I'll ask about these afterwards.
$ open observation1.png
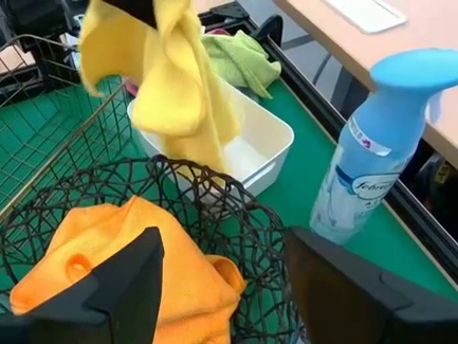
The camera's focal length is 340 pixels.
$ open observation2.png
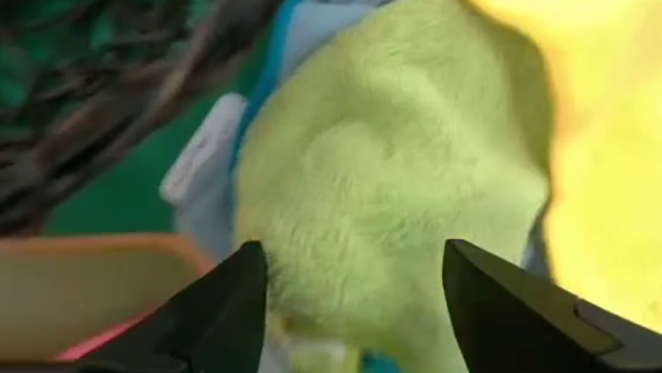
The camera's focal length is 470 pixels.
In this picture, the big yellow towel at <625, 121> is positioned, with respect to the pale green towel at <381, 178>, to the right.
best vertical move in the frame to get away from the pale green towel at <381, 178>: down
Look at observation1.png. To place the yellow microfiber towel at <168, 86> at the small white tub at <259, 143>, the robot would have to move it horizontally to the right in the image.
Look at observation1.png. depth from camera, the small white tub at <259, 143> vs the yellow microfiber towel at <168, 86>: farther
